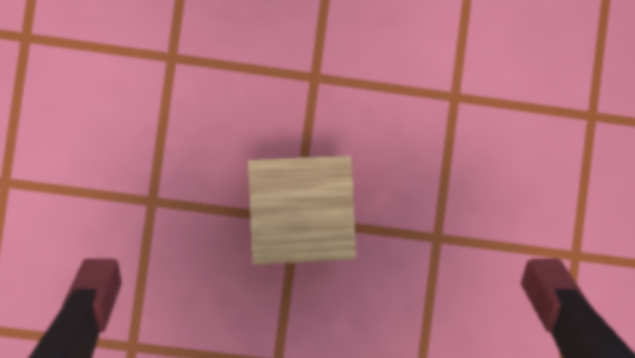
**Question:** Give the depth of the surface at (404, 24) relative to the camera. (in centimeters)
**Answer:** 23.4 cm

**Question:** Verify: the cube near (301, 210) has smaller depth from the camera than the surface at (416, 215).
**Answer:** yes

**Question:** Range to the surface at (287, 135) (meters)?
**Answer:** 0.230 m

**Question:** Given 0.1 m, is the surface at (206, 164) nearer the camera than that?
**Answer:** no

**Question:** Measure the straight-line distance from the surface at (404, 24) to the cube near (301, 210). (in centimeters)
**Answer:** 9.4 cm

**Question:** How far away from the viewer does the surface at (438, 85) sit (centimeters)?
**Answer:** 23.6 cm

